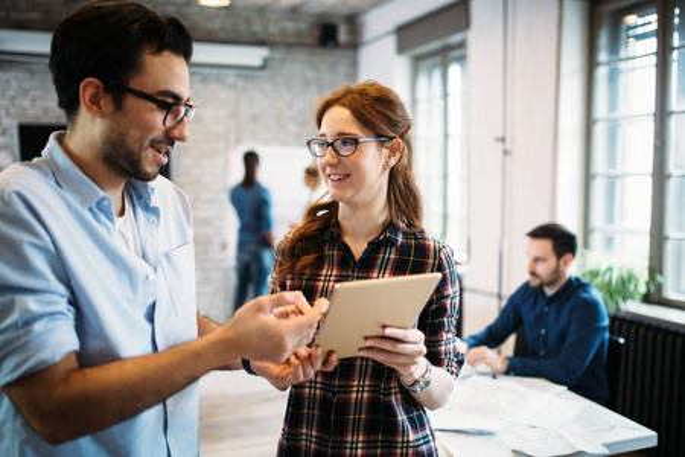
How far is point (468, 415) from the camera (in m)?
1.951
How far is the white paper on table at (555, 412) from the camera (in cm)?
204.5
